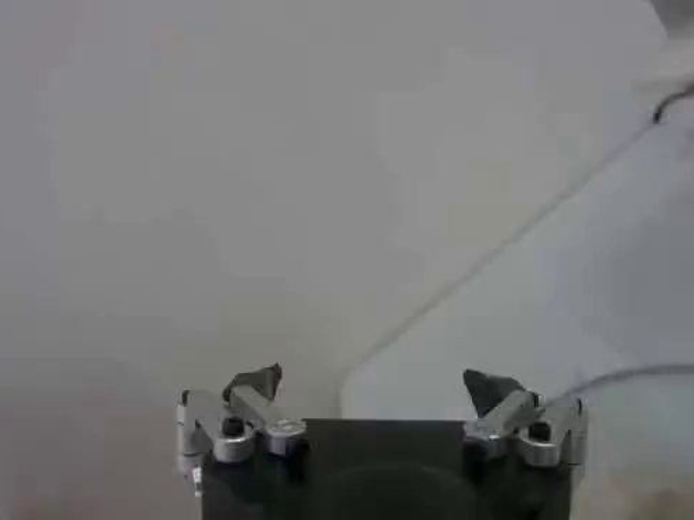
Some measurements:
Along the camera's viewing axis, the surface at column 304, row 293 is 649 mm out.
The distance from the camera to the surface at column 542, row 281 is 525 mm.
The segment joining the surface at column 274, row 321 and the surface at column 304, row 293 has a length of 61 mm.
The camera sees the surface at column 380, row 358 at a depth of 661 mm.
